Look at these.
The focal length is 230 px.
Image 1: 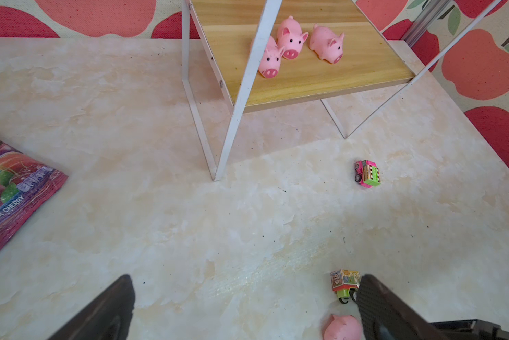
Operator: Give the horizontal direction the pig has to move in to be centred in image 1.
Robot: Left.
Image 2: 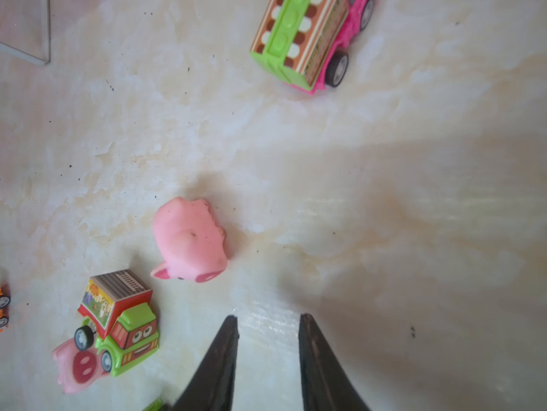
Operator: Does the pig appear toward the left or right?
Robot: Left.
